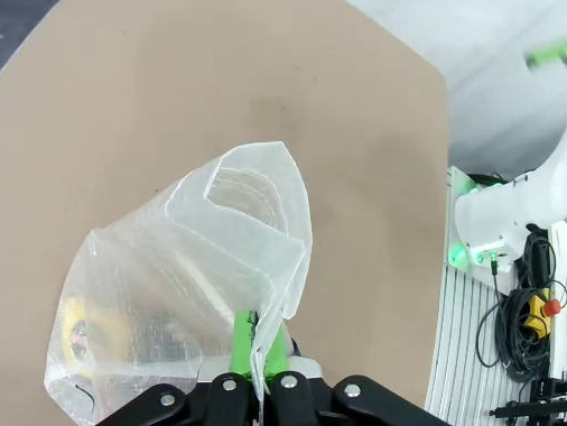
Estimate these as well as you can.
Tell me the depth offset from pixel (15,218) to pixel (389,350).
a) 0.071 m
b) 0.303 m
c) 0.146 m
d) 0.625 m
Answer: c
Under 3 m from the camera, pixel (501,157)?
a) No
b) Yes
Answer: b
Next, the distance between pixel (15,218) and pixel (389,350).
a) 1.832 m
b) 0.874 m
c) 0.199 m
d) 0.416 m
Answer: d
